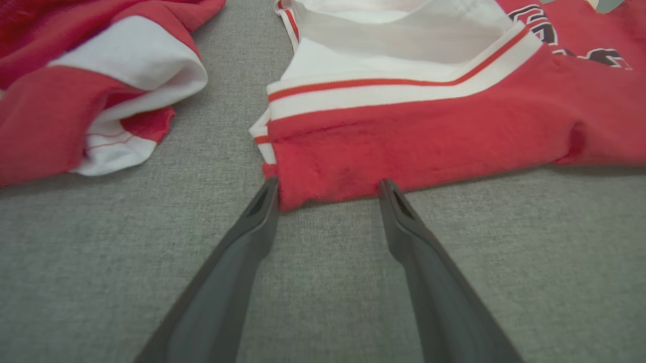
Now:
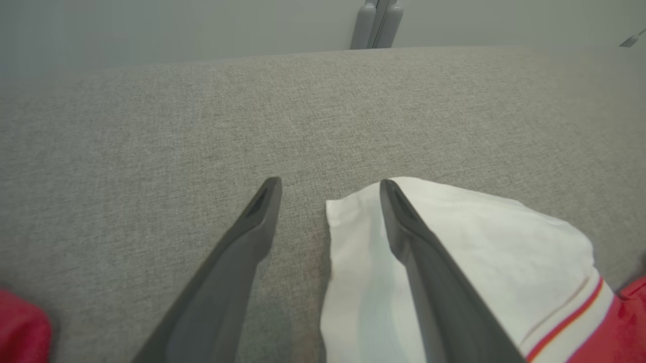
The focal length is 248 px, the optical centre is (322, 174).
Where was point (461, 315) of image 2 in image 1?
on the gripper
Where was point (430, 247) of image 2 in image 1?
on the gripper
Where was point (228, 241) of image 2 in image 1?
on the gripper
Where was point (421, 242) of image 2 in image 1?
on the gripper
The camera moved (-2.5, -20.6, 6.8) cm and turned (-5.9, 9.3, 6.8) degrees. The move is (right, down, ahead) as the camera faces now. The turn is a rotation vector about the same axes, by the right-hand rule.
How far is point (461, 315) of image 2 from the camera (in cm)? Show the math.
Match in image 1: it moves with the camera, so can't triangulate
Depth ≈ 5.5 cm
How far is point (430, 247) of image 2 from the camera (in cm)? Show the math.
Match in image 1: it moves with the camera, so can't triangulate
Depth ≈ 7.1 cm
